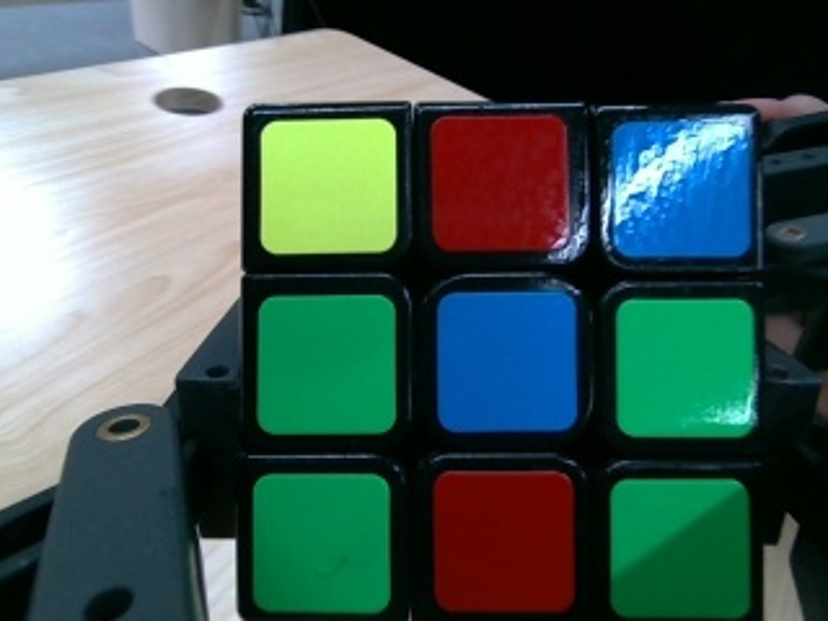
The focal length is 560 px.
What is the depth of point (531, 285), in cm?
6.7
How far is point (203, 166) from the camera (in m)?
0.364
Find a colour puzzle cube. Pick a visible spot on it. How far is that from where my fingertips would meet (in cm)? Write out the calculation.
Where the fingertips would meet: pixel (459, 342), depth ≈ 11.2 cm
Colour puzzle cube: pixel (503, 252), depth ≈ 6.7 cm
Forward = object depth − fingertip depth = 6.7 − 11.2 = -4.5 cm
Right of the fingertips ≈ 0.1 cm
Down from the fingertips ≈ -1.4 cm
Distance = √(forward² + right² + down²) = √((-4.5)² + 0.1² + (-1.4)²) = 4.7 cm
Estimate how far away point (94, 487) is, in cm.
6.1
